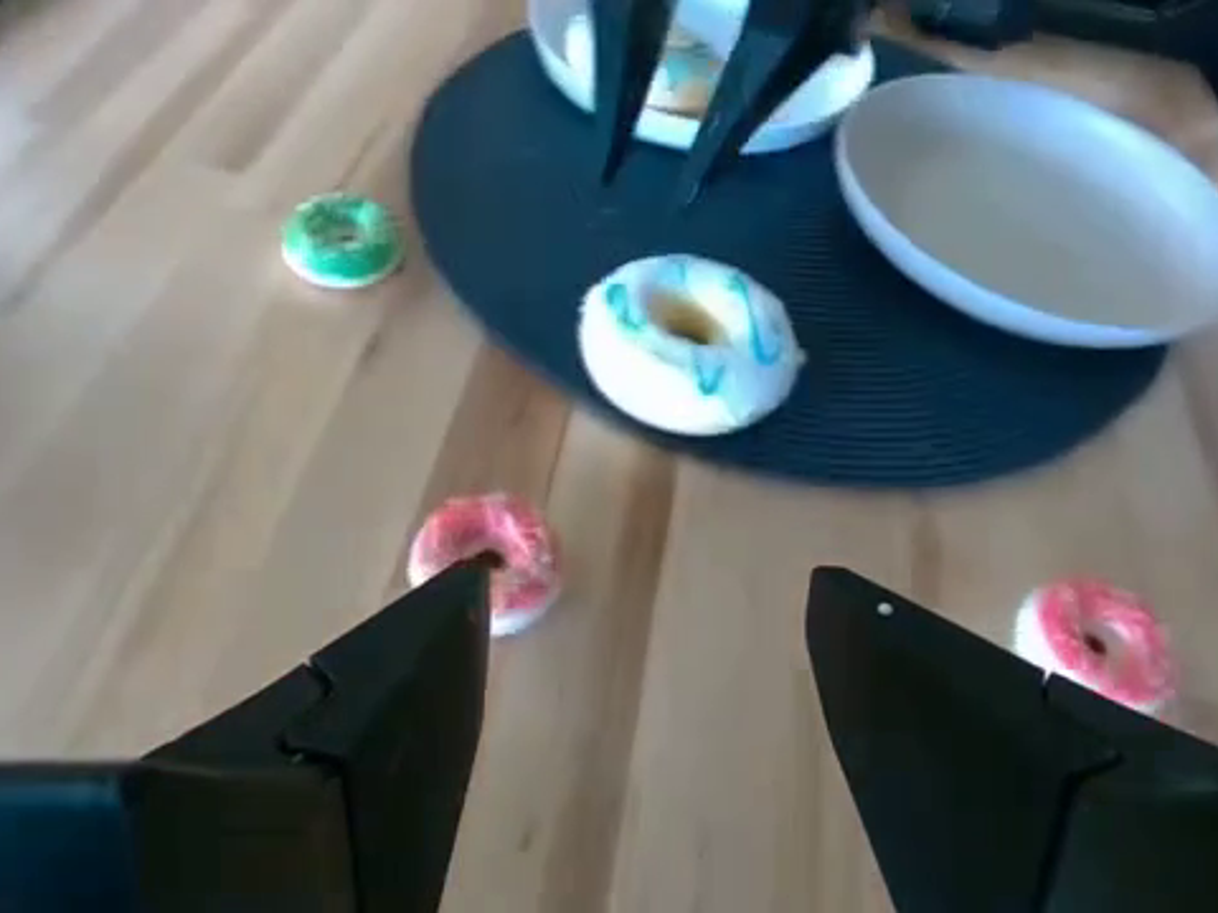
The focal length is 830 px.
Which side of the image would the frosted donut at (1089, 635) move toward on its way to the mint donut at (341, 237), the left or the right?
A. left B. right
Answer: A. left
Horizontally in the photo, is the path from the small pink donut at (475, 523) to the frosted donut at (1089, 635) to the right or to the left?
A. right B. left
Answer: A. right
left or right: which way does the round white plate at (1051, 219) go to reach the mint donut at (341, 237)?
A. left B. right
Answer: A. left
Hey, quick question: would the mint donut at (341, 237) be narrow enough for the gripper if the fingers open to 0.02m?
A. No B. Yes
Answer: A. No
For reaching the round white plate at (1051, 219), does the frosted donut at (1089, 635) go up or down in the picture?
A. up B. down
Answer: A. up
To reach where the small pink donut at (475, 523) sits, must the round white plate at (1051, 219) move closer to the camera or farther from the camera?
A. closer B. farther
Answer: A. closer
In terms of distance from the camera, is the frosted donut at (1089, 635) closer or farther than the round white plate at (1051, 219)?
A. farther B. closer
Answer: B. closer
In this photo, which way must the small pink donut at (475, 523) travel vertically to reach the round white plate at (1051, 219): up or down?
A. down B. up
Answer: B. up
